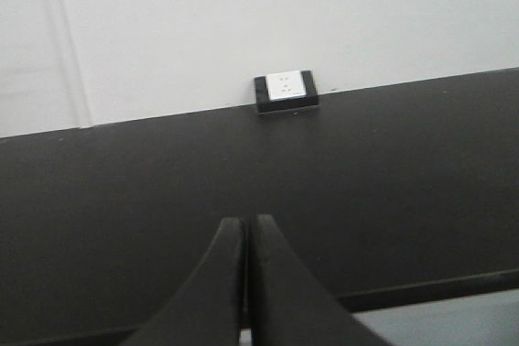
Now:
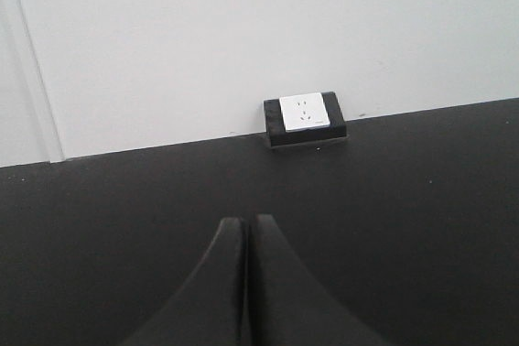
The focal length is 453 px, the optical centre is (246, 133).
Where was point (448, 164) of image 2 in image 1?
[391, 119]
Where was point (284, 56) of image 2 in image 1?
[269, 41]
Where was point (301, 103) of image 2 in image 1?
[283, 79]
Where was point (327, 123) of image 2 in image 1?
[303, 93]
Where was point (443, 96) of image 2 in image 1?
[398, 74]
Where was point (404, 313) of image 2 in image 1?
[339, 197]
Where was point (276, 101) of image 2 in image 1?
[263, 77]
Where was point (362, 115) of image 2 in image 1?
[334, 90]
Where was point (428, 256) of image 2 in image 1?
[362, 170]
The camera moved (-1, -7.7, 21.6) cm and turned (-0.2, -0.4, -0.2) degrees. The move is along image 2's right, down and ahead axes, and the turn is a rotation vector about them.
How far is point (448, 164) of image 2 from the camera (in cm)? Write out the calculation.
Same point in image 1: (391, 119)
Lens distortion: small
Corrected for the turn = (391, 119) rotated by (0.2, 0.4, 0.2) degrees = (395, 118)
Disparity in x = 395 − 448 = -53 px
Pixels from centre = 395 − 246 = 149 px
Depth = (focal length × move right − pixels from centre × move ahead) ÷ disparity = (453 × (-1) − 149 × 21.6) ÷ (-53) = (-453 − 3218.4) ÷ (-53) = -3671.4 ÷ (-53) = 69.3 cm
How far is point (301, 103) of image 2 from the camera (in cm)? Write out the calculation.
Same point in image 1: (283, 79)
Lens distortion: small
Corrected for the turn = (283, 79) rotated by (0.2, 0.4, 0.2) degrees = (286, 77)
Disparity in y = 77 − 103 = -26 px
Pixels from centre = 77 − 133 = -56 px
Depth = (focal length × move down − pixels from centre × move ahead) ÷ disparity = (453 × (-7.7) − (-56) × 21.6) ÷ (-26) = (-3488.1 − (-1209.6)) ÷ (-26) = -2278.5 ÷ (-26) = 87.6 cm
